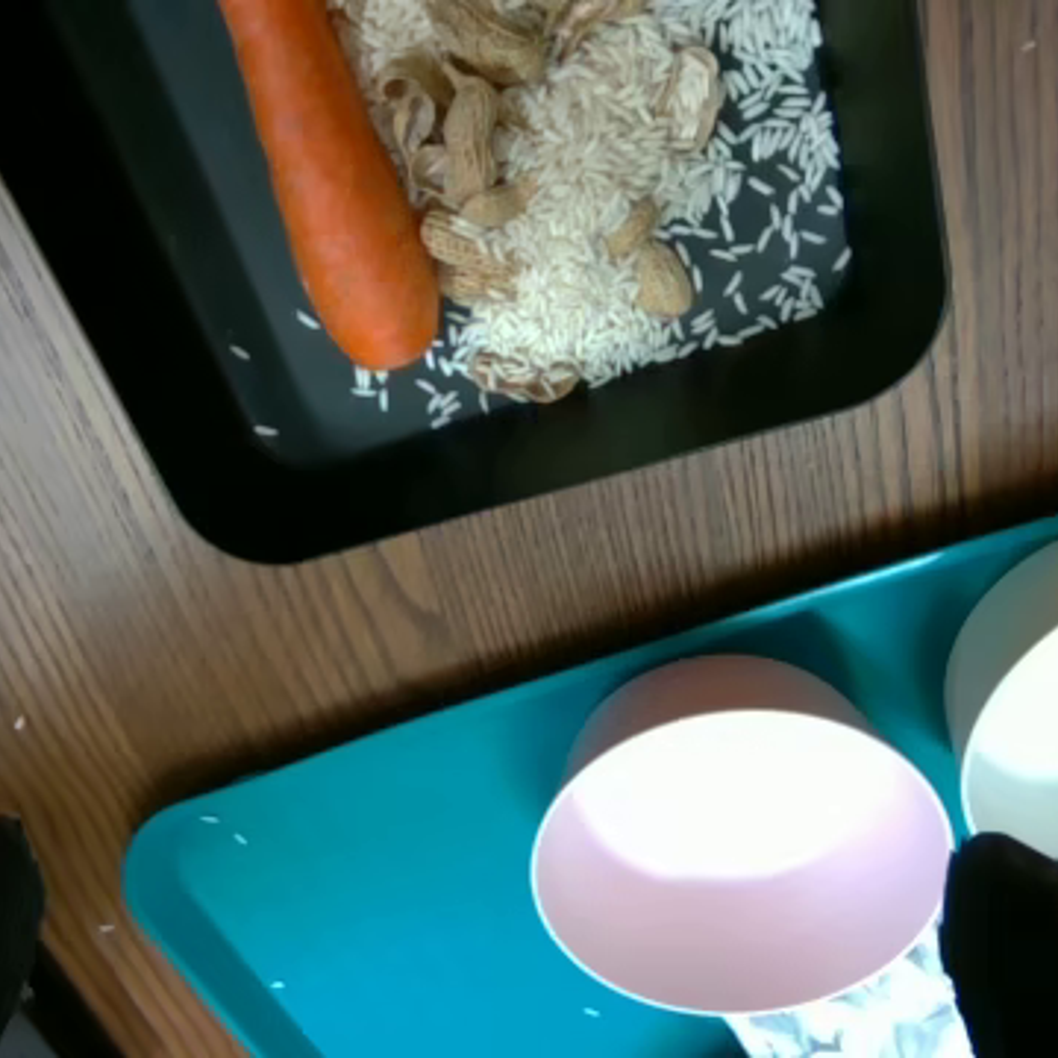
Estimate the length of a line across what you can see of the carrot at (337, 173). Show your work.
Actual size ≈ 2.6 cm
Opposite edges: (277, 195), (386, 157)
Size in pixels = √((386 - 277)² + (195 - 157)²) = 115 px
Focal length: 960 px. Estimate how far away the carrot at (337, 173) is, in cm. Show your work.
Depth = focal length · actual size / size in pixels = 960 · 2.6 / 115 = 21.7 cm
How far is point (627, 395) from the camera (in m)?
0.251
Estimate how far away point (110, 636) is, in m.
0.308
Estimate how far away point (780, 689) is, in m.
0.267
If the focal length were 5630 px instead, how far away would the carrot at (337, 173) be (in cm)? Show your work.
Depth = focal length · actual size / size in pixels = 5630 · 2.6 / 115 = 127.3 cm
